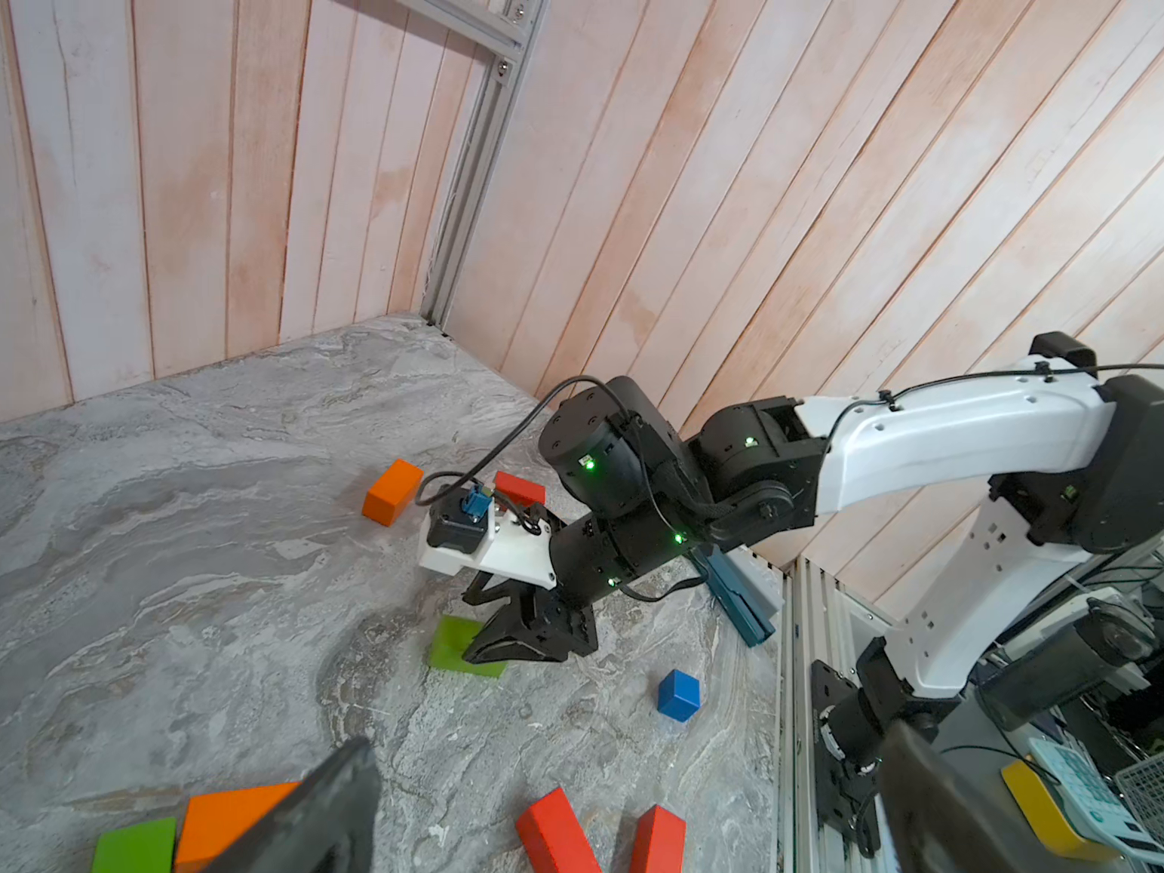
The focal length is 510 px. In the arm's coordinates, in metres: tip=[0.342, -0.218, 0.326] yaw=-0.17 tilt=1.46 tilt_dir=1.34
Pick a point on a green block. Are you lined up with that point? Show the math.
Green block: at (136, 850)
Where the gripper would land if lowered straight down: below the image
Gap right in the image ≈ -0.135 m
Gap up in the image ≈ 0.054 m
Image right, in the arm's axes = (cos(yaw), sin(yaw)) = (cos(-0.17), sin(-0.17)) = (0.986, -0.169)
Image up, in the arm's axes = (-sin(yaw), cos(yaw)) = (0.169, 0.986)
Move = gap right × image right + gap up × image up = -0.135 × (0.986, -0.169) + 0.054 × (0.169, 0.986) = (-0.124, 0.076) m
Goal = tip + move = (0.342, -0.218) + (-0.124, 0.076) = (0.218, -0.142) m
Length of the move = √((-0.124)² + 0.076²) = 0.145 m
Lined up (within 0.02 m)? 0.145 ≥ 0.02, so no
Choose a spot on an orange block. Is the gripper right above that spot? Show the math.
Orange block: at (392, 492)
Where the gripper would land if lowered straight down: below the image
Gap right in the image ≈ -0.116 m
Gap up in the image ≈ 0.334 m
Image right, in the arm's axes = (cos(yaw), sin(yaw)) = (cos(-0.17), sin(-0.17)) = (0.986, -0.169)
Image up, in the arm's axes = (-sin(yaw), cos(yaw)) = (0.169, 0.986)
Move = gap right × image right + gap up × image up = -0.116 × (0.986, -0.169) + 0.334 × (0.169, 0.986) = (-0.058, 0.349) m
Goal = tip + move = (0.342, -0.218) + (-0.058, 0.349) = (0.284, 0.131) m
Length of the move = √((-0.058)² + 0.349²) = 0.354 m
Lined up (within 0.02 m)? 0.354 ≥ 0.02, so no
